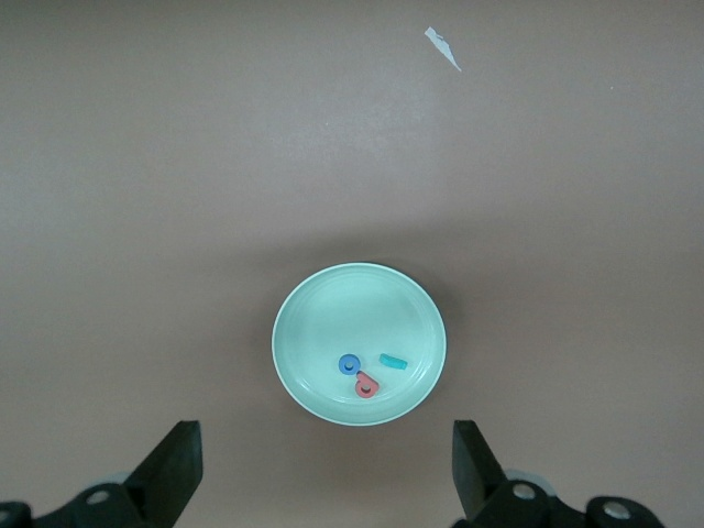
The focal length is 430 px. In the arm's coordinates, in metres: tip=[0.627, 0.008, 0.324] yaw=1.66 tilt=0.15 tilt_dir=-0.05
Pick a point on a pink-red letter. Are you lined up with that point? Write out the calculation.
Pink-red letter: pixel (366, 385)
Going straight down, the gripper lands at: (352, 254)
Gap right in the image ≈ 0.014 m
Gap up in the image ≈ -0.158 m
Image right, in the arm's axes = (cos(yaw), sin(yaw)) = (cos(1.66), sin(1.66)) = (-0.089, 0.996)
Image up, in the arm's axes = (-sin(yaw), cos(yaw)) = (-0.996, -0.089)
Move = gap right · image right + gap up · image up = 0.014 · (-0.089, 0.996) + (-0.158) · (-0.996, -0.089) = (0.156, 0.028) m
Target = tip + move = (0.627, 0.008) + (0.156, 0.028) = (0.783, 0.036) m
Length of the move = √(0.156² + 0.028²) = 0.158 m
Lined up (within 0.02 m)? 0.158 ≥ 0.02, so no
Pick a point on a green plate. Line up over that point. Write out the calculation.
Green plate: pixel (353, 307)
Going straight down, the gripper lands at: (352, 254)
Gap right in the image ≈ 0.000 m
Gap up in the image ≈ -0.061 m
Image right, in the arm's axes = (cos(yaw), sin(yaw)) = (cos(1.66), sin(1.66)) = (-0.089, 0.996)
Image up, in the arm's axes = (-sin(yaw), cos(yaw)) = (-0.996, -0.089)
Move = gap right · image right + gap up · image up = 0.000 · (-0.089, 0.996) + (-0.061) · (-0.996, -0.089) = (0.061, 0.005) m
Target = tip + move = (0.627, 0.008) + (0.061, 0.005) = (0.688, 0.013) m
Length of the move = √(0.061² + 0.005²) = 0.061 m
Already lined up (within 0.02 m)? 0.061 ≥ 0.02, so no
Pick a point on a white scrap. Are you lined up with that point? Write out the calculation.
White scrap: pixel (442, 46)
Going straight down, the gripper lands at: (352, 254)
Gap right in the image ≈ 0.099 m
Gap up in the image ≈ 0.217 m
Image right, in the arm's axes = (cos(yaw), sin(yaw)) = (cos(1.66), sin(1.66)) = (-0.089, 0.996)
Image up, in the arm's axes = (-sin(yaw), cos(yaw)) = (-0.996, -0.089)
Move = gap right · image right + gap up · image up = 0.099 · (-0.089, 0.996) + 0.217 · (-0.996, -0.089) = (-0.225, 0.079) m
Target = tip + move = (0.627, 0.008) + (-0.225, 0.079) = (0.402, 0.087) m
Length of the move = √((-0.225)² + 0.079²) = 0.238 m
Lined up (within 0.02 m)? 0.238 ≥ 0.02, so no
